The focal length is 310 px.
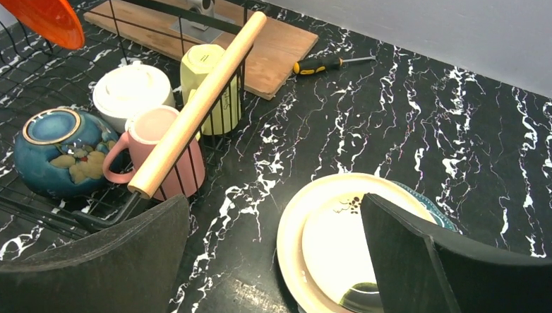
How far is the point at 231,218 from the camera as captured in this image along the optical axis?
414 millimetres

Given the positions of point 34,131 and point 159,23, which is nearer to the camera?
point 34,131

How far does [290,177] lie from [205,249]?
159 mm

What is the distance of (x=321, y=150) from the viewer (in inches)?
19.54

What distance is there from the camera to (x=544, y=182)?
498mm

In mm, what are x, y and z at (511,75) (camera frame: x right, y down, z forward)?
(499, -172, 638)

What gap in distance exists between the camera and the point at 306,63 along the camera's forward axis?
58.4cm

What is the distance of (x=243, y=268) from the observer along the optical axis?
1.239ft

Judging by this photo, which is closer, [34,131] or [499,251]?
[499,251]

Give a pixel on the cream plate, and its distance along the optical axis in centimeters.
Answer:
(340, 249), 36.8 centimeters

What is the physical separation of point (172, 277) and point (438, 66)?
0.711 metres

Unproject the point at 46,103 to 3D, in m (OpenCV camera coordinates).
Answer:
(-0.376, -0.087, 0.502)

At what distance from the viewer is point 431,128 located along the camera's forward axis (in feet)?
1.800

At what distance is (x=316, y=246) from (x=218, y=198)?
15.2cm

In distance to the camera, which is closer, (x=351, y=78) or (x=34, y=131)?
(x=34, y=131)

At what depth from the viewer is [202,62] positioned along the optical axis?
392mm

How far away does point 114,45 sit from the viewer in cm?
60.2

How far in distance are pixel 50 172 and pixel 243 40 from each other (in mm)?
270
